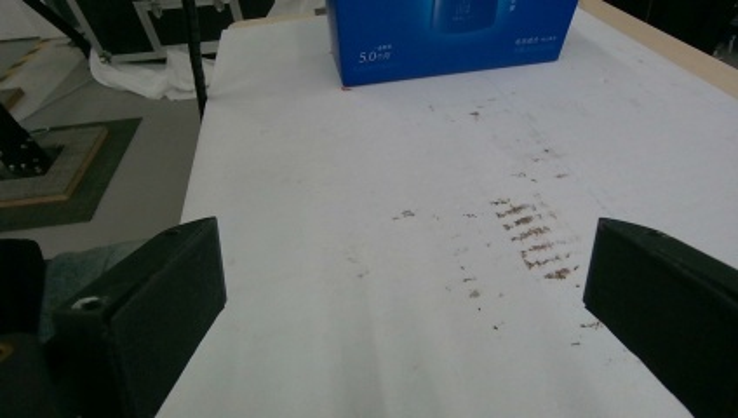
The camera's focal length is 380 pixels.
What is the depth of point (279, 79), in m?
0.421
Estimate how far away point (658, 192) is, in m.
0.274
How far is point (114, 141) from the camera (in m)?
1.481
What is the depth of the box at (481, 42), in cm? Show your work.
Actual span ≈ 24.8 cm
Opposite edges: (333, 42), (563, 42)
Span in pixels = 563 − 333 = 230 px
Distance from the camera = focal length × actual span / span in pixels = 380 × 24.8 / 230 = 41.0 cm
